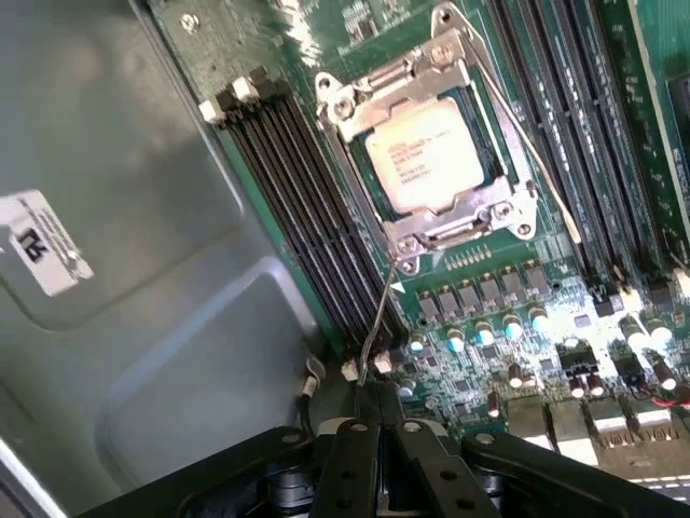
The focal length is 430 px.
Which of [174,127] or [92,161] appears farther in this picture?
[174,127]

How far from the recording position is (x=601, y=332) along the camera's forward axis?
0.20 meters

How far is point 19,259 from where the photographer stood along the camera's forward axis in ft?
0.39

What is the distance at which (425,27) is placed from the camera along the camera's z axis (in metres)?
0.17

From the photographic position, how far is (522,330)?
0.21 meters

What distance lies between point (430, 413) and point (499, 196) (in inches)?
5.29

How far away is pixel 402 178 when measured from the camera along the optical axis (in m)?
0.19

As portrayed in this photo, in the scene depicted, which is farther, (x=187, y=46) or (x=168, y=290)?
(x=187, y=46)

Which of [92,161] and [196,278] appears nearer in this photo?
[92,161]

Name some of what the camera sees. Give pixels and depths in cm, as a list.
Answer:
- thin latch lever (376,314): 22.7 cm
- cpu (422,153): 18.3 cm

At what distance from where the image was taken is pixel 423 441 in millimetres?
98

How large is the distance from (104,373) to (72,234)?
4.5cm

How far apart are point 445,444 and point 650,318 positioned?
144mm

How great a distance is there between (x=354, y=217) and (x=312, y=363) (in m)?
0.08

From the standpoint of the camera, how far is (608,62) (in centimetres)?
15.4

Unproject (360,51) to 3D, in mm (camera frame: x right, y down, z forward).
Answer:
(7, -91, 181)

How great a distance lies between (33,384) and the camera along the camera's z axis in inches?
4.36

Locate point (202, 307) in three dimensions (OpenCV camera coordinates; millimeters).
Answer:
(-59, 18, 174)
